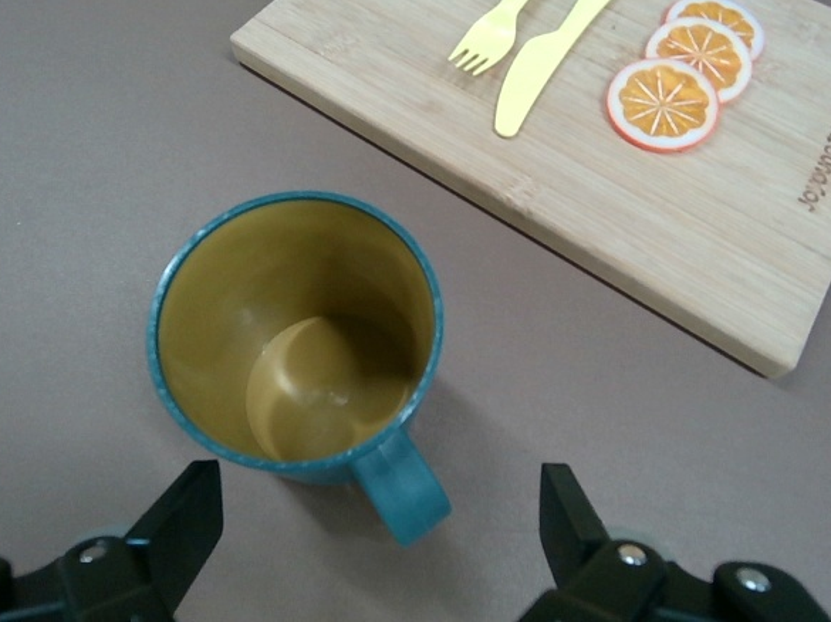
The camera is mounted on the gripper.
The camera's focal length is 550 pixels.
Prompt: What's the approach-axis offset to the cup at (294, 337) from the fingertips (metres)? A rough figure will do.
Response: roughly 0.08 m

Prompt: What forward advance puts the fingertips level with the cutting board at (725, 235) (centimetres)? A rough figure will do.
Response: roughly 11 cm

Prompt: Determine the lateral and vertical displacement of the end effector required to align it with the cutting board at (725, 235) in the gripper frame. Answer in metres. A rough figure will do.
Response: 0.16 m right and 0.08 m up

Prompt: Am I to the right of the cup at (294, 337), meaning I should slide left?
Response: yes

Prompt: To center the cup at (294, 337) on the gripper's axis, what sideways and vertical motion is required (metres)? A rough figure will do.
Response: 0.04 m left and 0.03 m up

